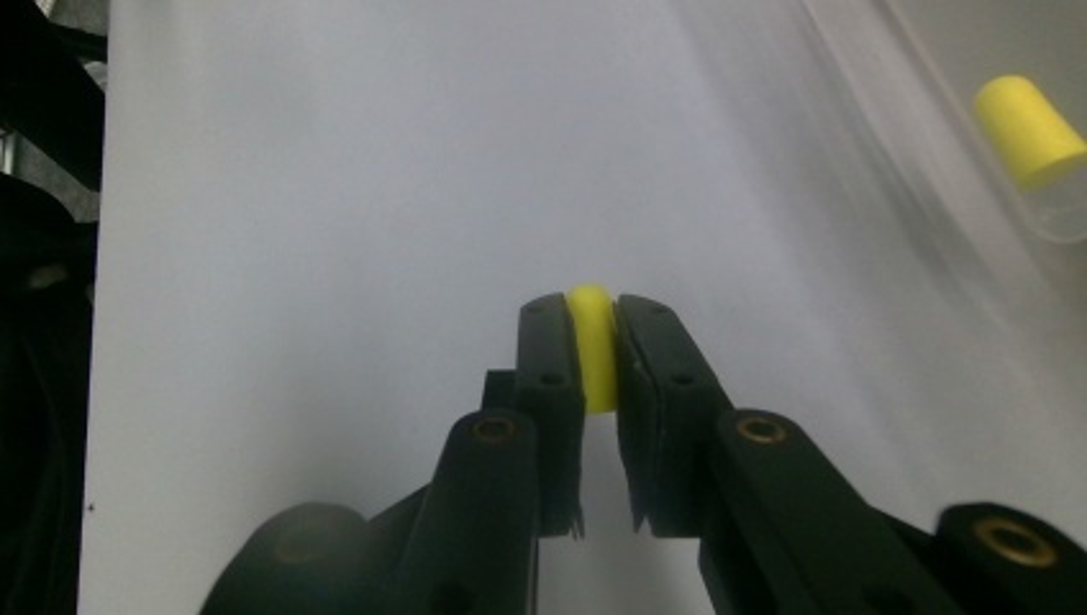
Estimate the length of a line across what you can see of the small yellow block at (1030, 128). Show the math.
Actual size ≈ 2.4 cm
Edge pixels: (1001, 78), (1057, 176)
Size in pixels = √((1057 - 1001)² + (176 - 78)²) = 113 px
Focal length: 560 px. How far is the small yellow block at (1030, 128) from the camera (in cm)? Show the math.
Distance from the camera = focal length × actual size / size in pixels = 560 × 2.4 / 113 = 11.9 cm
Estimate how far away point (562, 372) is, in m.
0.08
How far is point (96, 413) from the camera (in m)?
0.15
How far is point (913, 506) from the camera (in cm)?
12.3
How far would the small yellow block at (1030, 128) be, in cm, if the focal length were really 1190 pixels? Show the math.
Distance from the camera = focal length × actual size / size in pixels = 1190 × 2.4 / 113 = 25.3 cm
